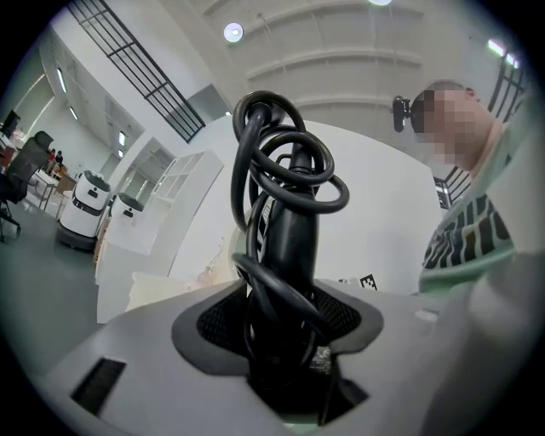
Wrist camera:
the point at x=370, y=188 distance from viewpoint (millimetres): 694
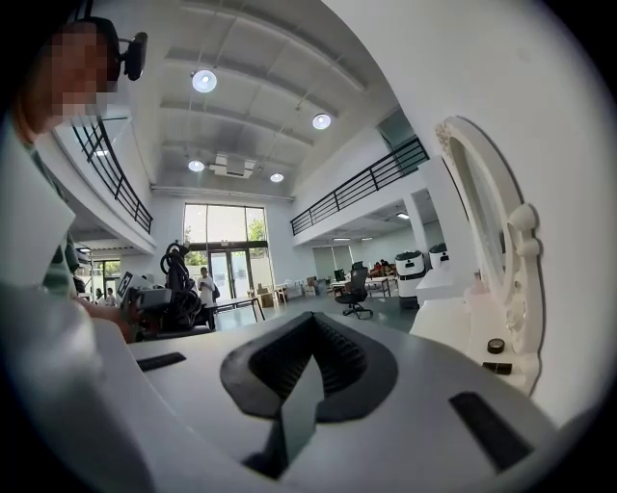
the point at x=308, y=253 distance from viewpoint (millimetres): 7418
